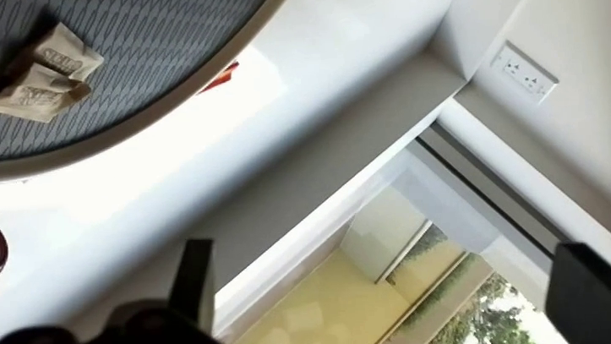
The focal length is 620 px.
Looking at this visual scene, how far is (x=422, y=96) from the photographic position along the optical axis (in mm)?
1138

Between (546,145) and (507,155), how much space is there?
0.224ft

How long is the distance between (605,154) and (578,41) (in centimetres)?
21.5

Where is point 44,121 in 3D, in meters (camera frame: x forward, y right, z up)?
(0.439, -0.189, 0.037)

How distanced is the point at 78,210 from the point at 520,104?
834mm

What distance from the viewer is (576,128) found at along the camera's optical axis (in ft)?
3.597

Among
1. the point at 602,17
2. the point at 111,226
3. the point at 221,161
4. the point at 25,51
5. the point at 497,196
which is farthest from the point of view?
the point at 497,196

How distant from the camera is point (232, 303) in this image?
100.0cm

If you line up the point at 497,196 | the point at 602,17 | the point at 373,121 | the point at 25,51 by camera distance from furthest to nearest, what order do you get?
1. the point at 497,196
2. the point at 373,121
3. the point at 602,17
4. the point at 25,51

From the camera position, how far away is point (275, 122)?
854 millimetres

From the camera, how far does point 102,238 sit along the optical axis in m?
0.706

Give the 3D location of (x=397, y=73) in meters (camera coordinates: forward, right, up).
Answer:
(1.145, 0.165, 0.177)

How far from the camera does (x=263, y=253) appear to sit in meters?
0.932

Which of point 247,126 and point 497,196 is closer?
point 247,126

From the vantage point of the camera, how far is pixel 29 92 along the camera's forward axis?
397mm

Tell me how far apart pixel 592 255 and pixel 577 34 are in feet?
3.056

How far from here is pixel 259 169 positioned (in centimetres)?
95.8

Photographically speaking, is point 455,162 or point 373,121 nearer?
point 373,121

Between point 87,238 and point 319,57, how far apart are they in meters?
0.365

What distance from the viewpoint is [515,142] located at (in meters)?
1.177

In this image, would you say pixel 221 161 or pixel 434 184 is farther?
pixel 434 184

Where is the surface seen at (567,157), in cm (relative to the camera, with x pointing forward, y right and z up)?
(114.9, 46.8, 2.5)

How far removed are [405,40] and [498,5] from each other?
0.155 meters
